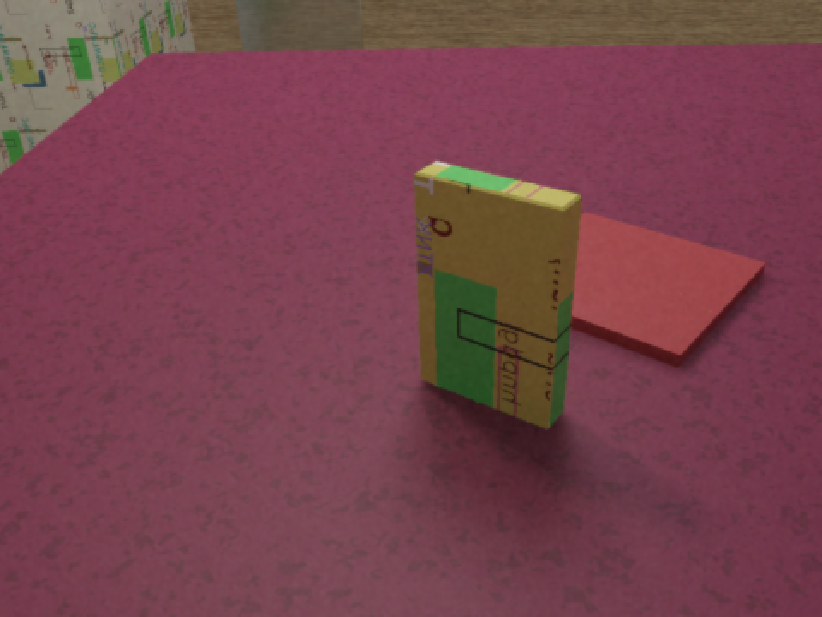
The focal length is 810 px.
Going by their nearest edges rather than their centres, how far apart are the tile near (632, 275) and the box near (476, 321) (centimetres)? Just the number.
4.7
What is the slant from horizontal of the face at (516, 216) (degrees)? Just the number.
90
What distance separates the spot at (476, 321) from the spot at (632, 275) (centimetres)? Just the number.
10.8
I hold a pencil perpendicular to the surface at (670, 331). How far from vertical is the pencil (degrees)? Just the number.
0
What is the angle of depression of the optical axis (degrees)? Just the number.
31
